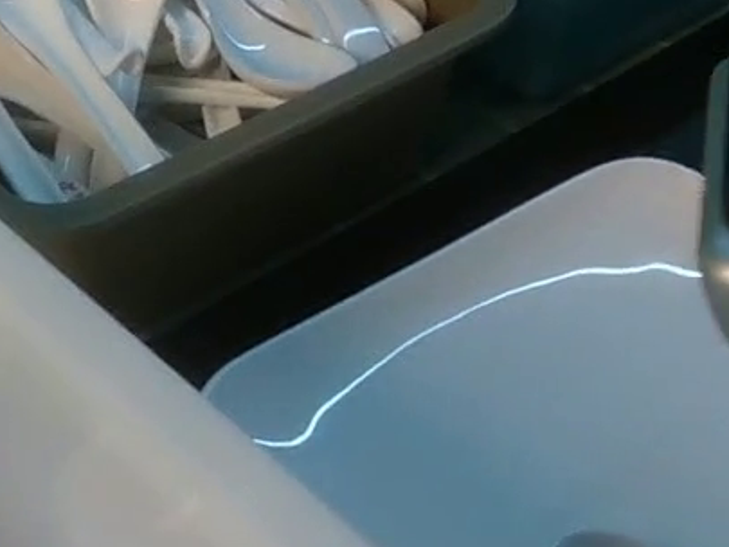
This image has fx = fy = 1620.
Seen from the camera, the surface at (162,40) lies at a depth of 24.4 inches.
The range from the camera to the surface at (506,286) is 23.4 inches.
The surface at (567,107) has a depth from the camera of 27.1 inches.
